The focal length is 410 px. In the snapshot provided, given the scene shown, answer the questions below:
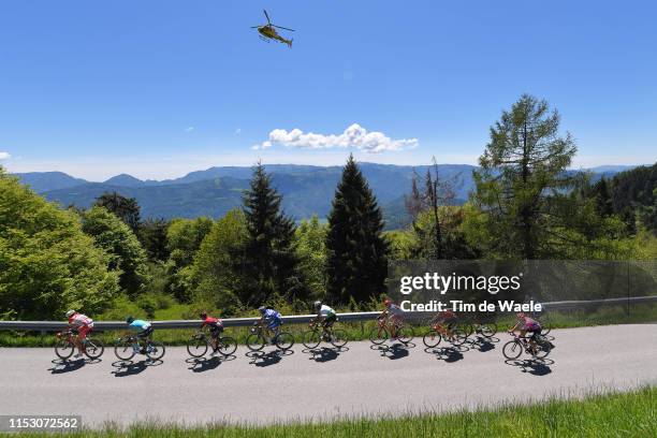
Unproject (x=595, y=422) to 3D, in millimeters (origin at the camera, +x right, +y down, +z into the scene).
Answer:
(3876, 2956, 5891)

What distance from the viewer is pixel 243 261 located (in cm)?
3306

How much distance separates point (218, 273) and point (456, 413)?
3151 cm

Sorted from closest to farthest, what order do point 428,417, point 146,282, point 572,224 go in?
point 428,417 < point 572,224 < point 146,282

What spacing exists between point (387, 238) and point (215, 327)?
920 inches

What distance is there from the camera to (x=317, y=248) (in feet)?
159

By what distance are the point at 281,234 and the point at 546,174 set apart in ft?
65.9

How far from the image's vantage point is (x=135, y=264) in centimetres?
5269

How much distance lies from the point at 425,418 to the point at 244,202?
2749 cm

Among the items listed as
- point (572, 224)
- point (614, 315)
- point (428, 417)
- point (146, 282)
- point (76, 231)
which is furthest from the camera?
point (146, 282)

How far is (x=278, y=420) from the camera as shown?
8961 mm

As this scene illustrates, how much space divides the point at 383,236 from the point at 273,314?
2164 cm

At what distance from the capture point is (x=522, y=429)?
557 cm

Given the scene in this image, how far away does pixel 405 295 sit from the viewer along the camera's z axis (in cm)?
2295

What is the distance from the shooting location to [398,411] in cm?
912

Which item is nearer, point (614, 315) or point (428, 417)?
point (428, 417)

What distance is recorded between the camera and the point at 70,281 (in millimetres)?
22281

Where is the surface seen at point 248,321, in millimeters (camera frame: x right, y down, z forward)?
(-2882, 3694, 14609)

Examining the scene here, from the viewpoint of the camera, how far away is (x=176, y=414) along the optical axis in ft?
30.6

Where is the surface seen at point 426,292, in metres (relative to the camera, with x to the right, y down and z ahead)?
(5.26, 3.94, 21.72)

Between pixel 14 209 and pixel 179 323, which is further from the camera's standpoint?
pixel 14 209

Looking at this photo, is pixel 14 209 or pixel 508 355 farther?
pixel 14 209

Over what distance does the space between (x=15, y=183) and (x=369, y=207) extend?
25846mm
